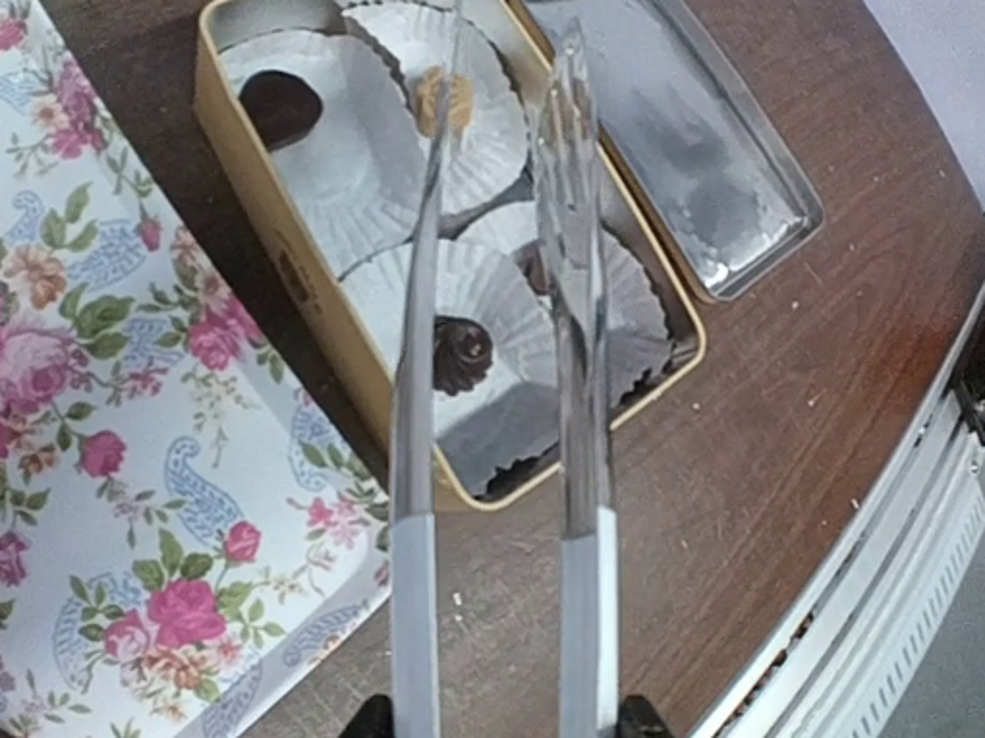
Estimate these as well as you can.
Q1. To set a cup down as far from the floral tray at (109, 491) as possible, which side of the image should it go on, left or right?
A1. Right

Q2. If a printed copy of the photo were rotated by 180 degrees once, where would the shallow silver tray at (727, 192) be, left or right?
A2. Left

